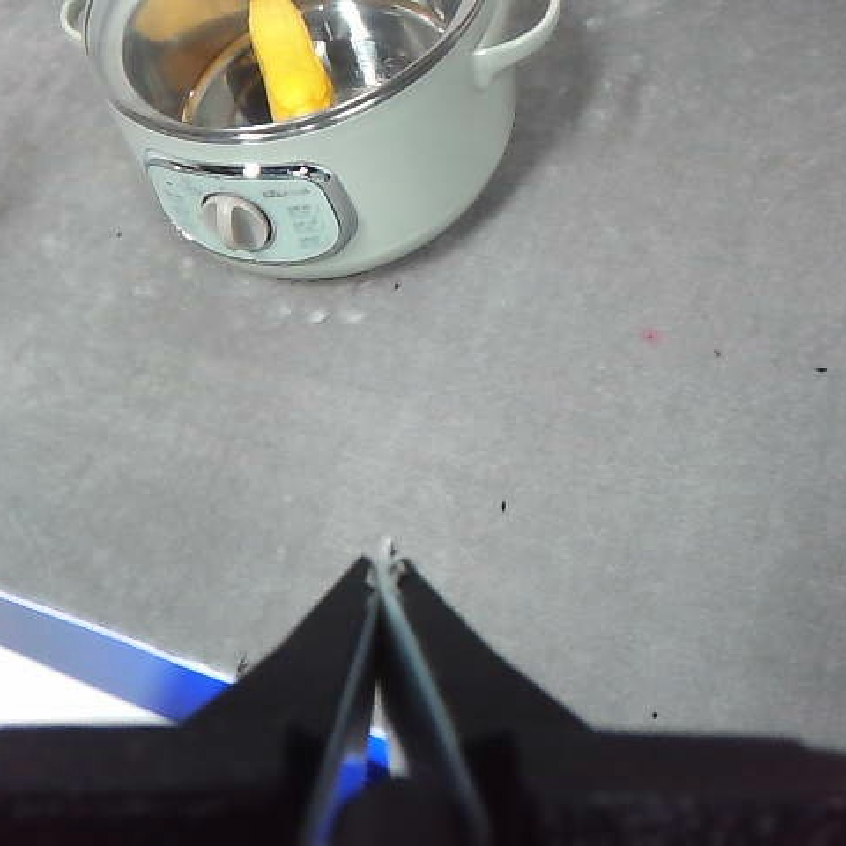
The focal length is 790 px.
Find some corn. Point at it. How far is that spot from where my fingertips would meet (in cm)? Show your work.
Where the fingertips would meet: at (388, 573), depth ≈ 13.4 cm
Corn: at (286, 59), depth ≈ 48.9 cm
Ahead = object depth - fingertip depth = 48.9 - 13.4 = 35.5 cm
Right of the fingertips ≈ -6.3 cm
Down from the fingertips ≈ -24.8 cm
Distance = √(ahead² + right² + down²) = √(35.5² + (-6.3)² + (-24.8)²) = 43.8 cm
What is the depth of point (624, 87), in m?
0.54
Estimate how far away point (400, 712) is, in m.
0.10
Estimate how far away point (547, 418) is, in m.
0.45
